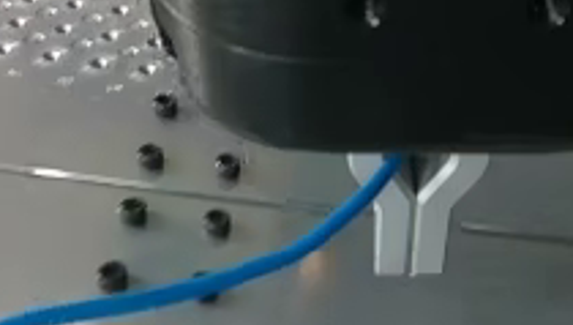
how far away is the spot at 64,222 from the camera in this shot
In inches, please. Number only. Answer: 11.8
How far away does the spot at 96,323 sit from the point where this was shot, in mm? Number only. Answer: 270
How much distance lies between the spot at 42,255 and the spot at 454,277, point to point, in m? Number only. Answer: 0.144
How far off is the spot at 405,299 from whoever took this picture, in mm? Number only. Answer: 288
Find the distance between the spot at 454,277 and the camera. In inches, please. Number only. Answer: 11.7
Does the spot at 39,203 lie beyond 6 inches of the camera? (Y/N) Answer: Y.
